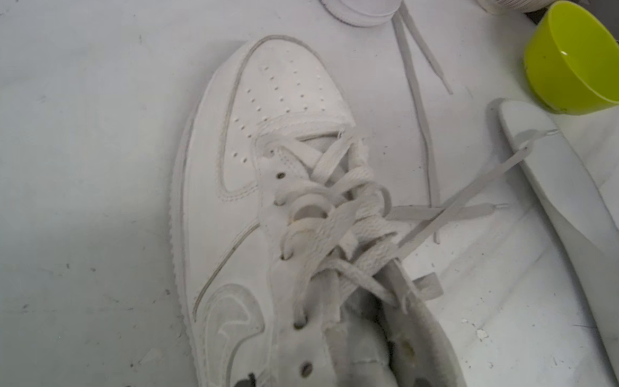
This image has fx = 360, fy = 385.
Prompt: What distance is the spot at pixel (x=294, y=40) from the camera at, in centimetres? A rough figure will do.
Response: 22

Prompt: From the camera, how far is the spot at pixel (x=410, y=212), in centimetres? A rough figure will do.
Response: 25

Prompt: Report the depth value at the spot at pixel (x=378, y=112). Measure in centimetres. A rough figure will do.
Response: 27

Prompt: Tell me how far into the scene the spot at pixel (x=460, y=59) sits, measured from the camera. Measure in centimetres. A rough figure will do.
Response: 33

Prompt: Depth estimate for the spot at pixel (x=58, y=230), please. Measure in centimetres. A rough figure will do.
Response: 17

Prompt: distance camera the spot at pixel (x=556, y=381)
Measure in centimetres. A rough figure will do.
Response: 25

